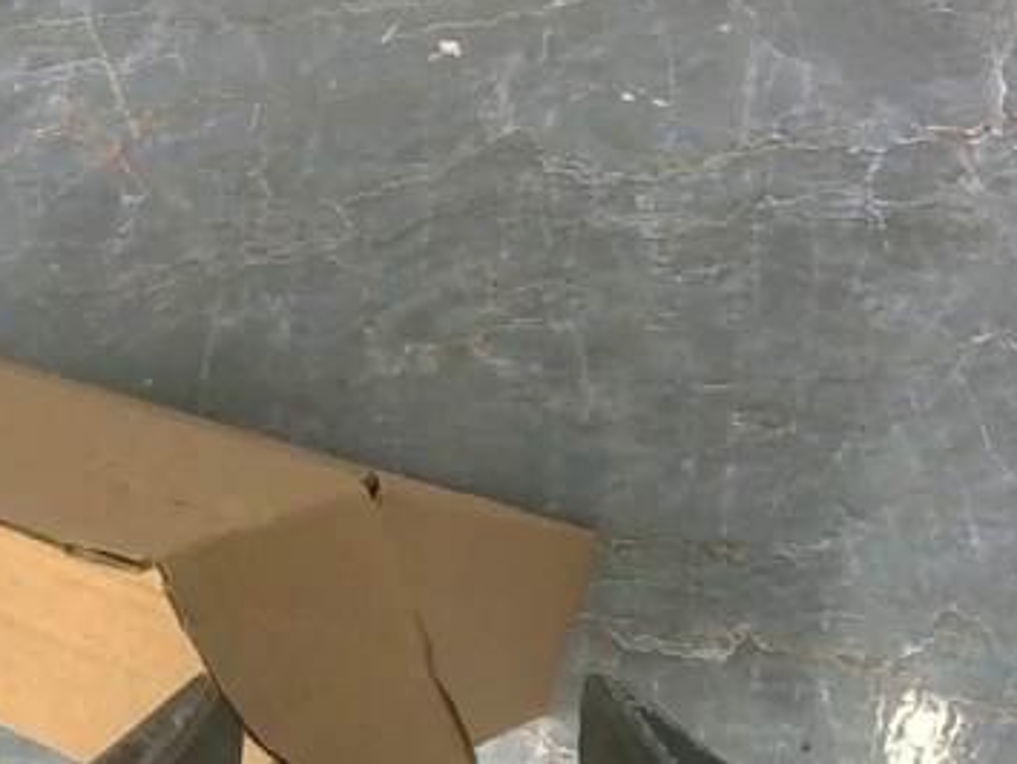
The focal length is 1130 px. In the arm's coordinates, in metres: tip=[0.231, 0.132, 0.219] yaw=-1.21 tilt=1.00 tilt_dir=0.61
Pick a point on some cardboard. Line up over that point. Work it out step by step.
Cardboard: pixel (21, 541)
Going straight down, the gripper lands at: (650, 666)
Error right in the picture ~ -0.063 m
Error up in the picture ~ 0.023 m
Picture right, in the arm's axes = (cos(yaw), sin(yaw)) = (cos(-1.21), sin(-1.21)) = (0.353, -0.936)
Picture up, in the arm's axes = (-sin(yaw), cos(yaw)) = (0.936, 0.353)
Move = error right * picture right + error up * picture up = -0.063 * (0.353, -0.936) + 0.023 * (0.936, 0.353) = (-0.001, 0.067) m
New position = tip + move = (0.231, 0.132) + (-0.001, 0.067) = (0.230, 0.199) m
Distance to move = sqrt((-0.001)**2 + 0.067**2) = 0.067 m
Lined up before the move (within 0.02 m)? 0.067 >= 0.02, so no
